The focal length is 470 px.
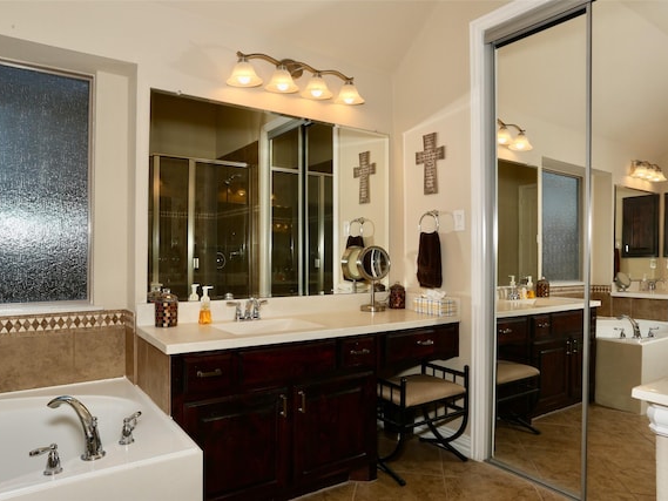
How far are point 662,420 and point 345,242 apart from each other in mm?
2385

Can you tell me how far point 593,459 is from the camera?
2.30 meters

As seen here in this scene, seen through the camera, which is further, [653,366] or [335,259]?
[335,259]

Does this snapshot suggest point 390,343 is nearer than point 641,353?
No

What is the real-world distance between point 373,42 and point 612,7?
1371mm

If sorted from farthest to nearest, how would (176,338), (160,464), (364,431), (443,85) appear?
(443,85) → (364,431) → (176,338) → (160,464)

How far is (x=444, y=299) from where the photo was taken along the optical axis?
286 centimetres

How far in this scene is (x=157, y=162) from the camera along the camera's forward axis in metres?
2.50

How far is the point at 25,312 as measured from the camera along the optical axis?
7.55ft

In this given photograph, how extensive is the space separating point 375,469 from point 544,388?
0.99 meters

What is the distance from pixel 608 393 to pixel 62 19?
3.12m

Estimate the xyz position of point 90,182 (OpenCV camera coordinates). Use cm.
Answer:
(-131, -37, 250)

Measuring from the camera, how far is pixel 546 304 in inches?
99.4

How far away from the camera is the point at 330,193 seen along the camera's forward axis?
3163mm

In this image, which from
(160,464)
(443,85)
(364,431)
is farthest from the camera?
(443,85)

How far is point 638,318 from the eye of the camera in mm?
2160

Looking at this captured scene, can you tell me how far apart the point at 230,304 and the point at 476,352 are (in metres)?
1.45

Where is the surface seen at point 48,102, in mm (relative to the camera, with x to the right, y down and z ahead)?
(-1488, -772, 2419)

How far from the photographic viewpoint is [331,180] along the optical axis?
3.17m

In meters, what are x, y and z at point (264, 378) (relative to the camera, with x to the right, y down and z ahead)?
(-0.31, 0.58, 2.13)

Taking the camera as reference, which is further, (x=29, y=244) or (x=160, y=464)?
(x=29, y=244)

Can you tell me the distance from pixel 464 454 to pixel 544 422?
528mm

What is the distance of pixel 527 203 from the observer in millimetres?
2602
